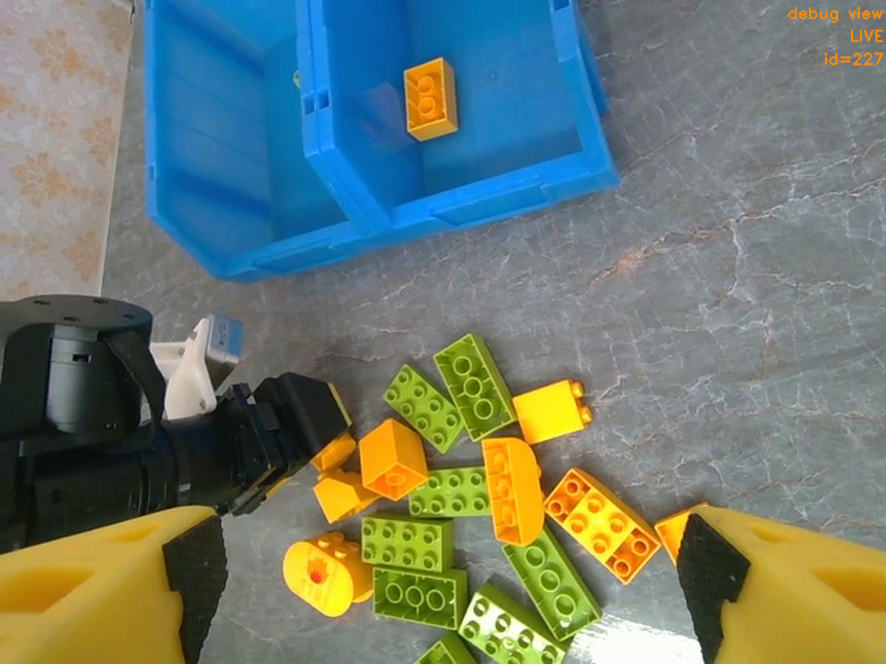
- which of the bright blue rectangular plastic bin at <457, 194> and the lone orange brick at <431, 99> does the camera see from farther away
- The lone orange brick.
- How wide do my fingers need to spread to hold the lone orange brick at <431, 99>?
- 35 mm.
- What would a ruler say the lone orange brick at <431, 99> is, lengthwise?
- 54 mm.
